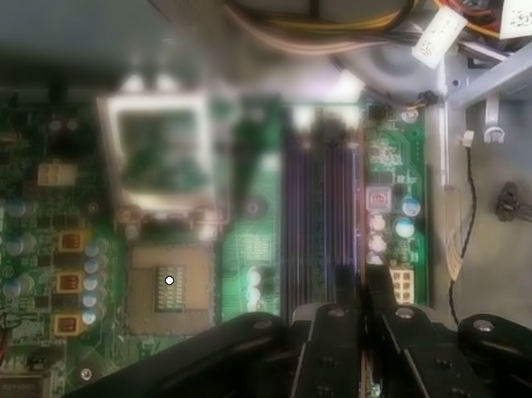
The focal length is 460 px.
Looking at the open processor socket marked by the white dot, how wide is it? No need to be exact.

0.04 m

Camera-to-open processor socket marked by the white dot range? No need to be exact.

0.21 m

